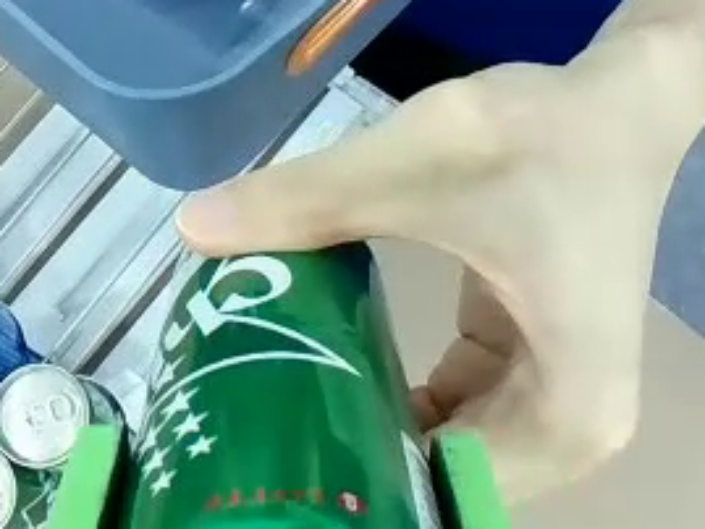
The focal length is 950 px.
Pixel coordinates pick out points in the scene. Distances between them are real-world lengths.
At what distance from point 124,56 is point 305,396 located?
290mm

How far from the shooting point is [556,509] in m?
0.573

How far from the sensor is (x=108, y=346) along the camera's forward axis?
0.593m

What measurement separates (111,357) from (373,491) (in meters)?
0.500

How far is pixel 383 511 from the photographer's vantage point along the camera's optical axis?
11.4cm

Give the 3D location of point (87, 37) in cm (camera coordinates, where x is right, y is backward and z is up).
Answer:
(-11.3, -38.9, 9.8)

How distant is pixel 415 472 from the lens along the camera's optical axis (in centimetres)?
13.3

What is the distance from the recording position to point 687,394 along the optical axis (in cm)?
59.4

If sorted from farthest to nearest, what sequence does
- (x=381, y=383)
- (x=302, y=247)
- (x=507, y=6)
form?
(x=507, y=6), (x=302, y=247), (x=381, y=383)

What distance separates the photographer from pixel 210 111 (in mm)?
300

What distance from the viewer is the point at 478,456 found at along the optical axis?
0.460 ft

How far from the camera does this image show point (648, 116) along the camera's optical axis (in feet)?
0.767

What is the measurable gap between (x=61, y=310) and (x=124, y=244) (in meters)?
0.060

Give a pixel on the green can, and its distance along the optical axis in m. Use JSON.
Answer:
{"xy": [250, 357], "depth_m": 0.143}

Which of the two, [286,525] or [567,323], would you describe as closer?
[286,525]

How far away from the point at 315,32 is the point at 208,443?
8.87 inches

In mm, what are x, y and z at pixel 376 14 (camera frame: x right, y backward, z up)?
(10, -360, 97)
